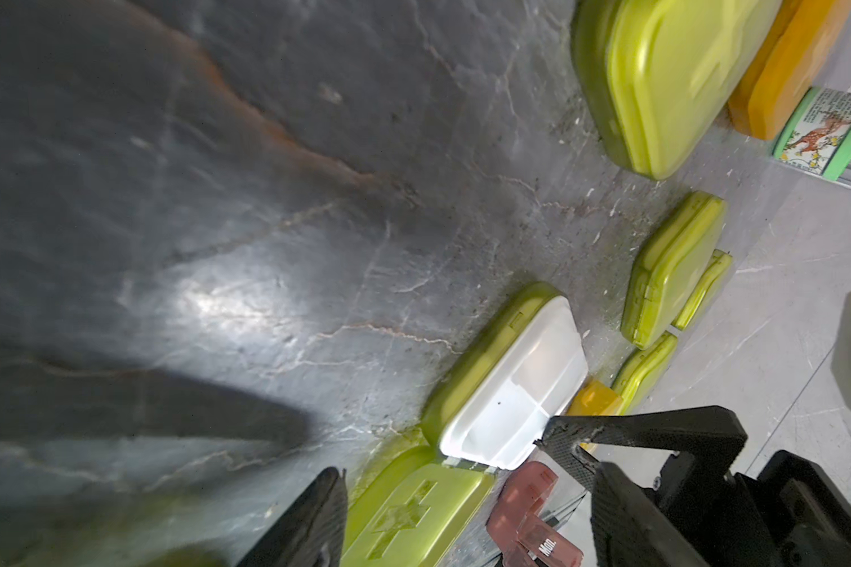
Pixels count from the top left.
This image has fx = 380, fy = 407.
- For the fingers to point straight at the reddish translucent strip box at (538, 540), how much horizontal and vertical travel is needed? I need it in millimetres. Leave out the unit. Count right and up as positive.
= 46, -168
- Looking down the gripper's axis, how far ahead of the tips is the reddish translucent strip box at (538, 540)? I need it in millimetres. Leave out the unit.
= 86
